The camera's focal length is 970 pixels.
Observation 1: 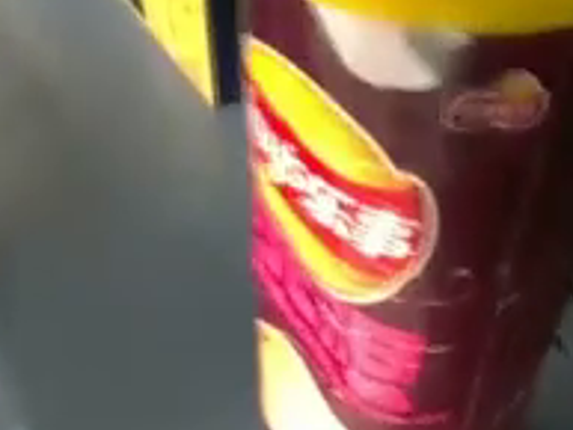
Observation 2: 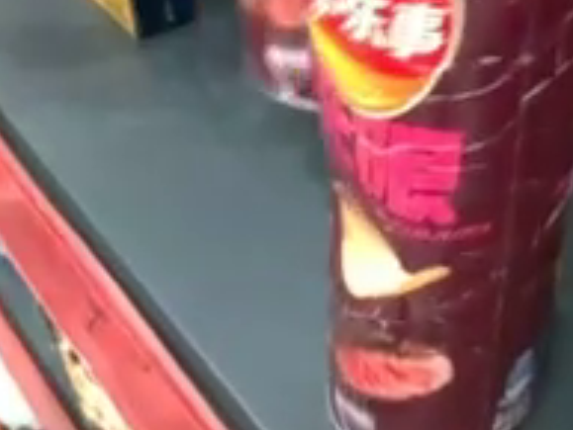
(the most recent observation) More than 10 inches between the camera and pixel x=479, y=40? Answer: No.
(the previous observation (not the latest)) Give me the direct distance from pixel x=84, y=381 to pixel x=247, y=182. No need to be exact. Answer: 5 inches.
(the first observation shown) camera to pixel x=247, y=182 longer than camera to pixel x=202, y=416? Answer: Yes.
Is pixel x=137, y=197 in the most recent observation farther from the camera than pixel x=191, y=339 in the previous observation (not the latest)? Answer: Yes.
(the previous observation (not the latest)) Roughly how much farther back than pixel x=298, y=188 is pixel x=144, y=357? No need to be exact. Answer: 7 inches.
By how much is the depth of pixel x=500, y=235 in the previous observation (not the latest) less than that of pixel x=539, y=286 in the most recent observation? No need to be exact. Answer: 4 inches.
